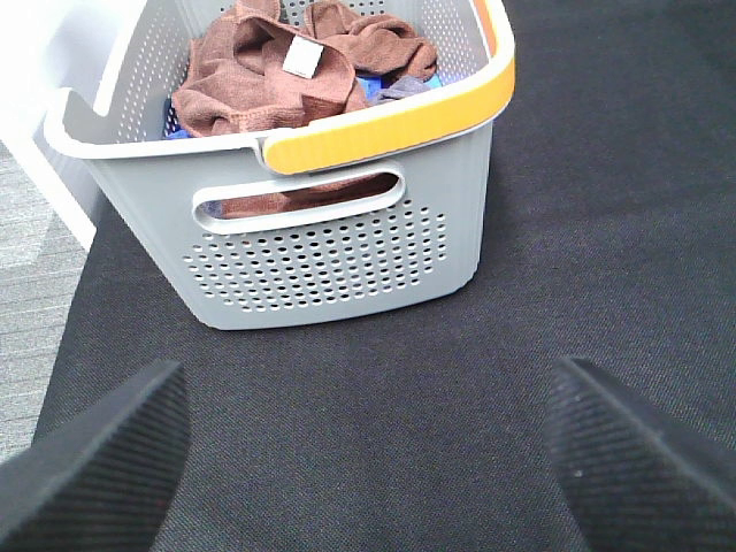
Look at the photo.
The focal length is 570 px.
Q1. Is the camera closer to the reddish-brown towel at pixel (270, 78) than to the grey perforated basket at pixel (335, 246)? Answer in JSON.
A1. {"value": false}

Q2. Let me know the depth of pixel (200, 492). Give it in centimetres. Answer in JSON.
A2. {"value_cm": 36.6}

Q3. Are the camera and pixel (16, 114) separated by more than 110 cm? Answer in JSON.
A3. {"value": false}

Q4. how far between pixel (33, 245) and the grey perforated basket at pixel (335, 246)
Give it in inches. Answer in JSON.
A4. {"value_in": 56.5}

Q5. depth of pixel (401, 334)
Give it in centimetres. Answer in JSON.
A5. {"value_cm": 42.3}

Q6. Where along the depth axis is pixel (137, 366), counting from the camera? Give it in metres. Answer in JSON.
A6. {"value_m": 0.433}

